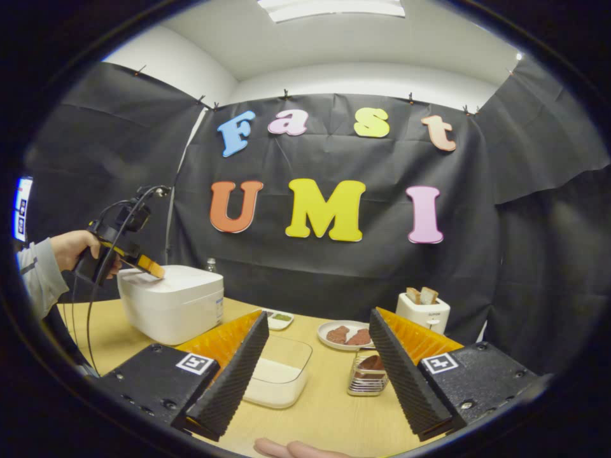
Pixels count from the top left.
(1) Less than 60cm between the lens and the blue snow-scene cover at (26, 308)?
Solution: blue snow-scene cover not visible
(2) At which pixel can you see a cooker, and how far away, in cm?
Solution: (173, 305), 37.1cm
